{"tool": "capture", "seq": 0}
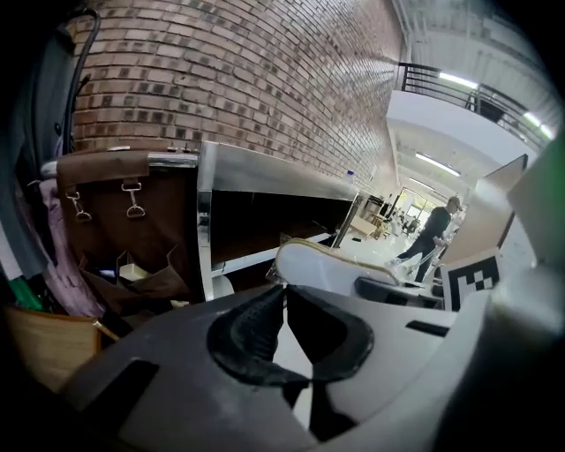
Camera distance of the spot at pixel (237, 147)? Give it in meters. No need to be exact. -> 0.20 meters.
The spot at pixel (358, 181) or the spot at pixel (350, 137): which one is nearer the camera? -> The spot at pixel (350, 137).
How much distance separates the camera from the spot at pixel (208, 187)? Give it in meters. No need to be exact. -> 0.20 meters.
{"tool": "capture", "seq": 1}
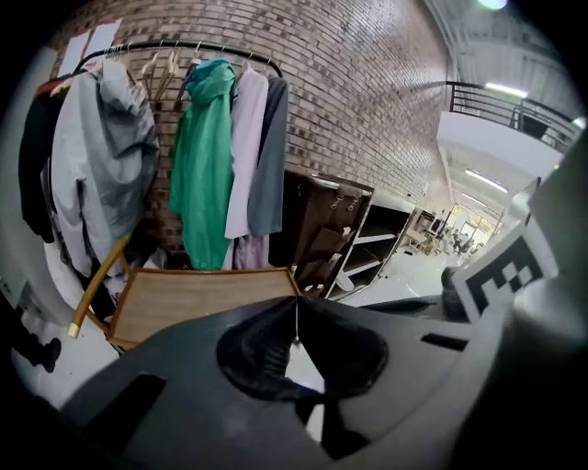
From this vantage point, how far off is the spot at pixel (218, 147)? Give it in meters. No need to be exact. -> 0.33 meters.
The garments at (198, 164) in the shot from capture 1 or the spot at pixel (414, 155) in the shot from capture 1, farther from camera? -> The spot at pixel (414, 155) in the shot from capture 1.
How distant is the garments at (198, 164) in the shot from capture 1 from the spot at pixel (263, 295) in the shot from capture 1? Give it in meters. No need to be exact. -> 0.48 meters.
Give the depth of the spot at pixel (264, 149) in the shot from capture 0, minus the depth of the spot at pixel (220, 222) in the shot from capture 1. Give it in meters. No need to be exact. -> 0.34 meters.
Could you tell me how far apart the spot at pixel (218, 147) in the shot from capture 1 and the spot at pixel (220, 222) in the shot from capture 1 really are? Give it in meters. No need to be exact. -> 0.23 meters.
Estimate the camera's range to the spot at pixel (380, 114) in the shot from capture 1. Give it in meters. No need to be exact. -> 0.95 meters.
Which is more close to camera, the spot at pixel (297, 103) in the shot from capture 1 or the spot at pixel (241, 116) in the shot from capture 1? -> The spot at pixel (241, 116) in the shot from capture 1.
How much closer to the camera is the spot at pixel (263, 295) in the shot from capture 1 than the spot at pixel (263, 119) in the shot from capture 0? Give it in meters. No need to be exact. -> 0.17 meters.
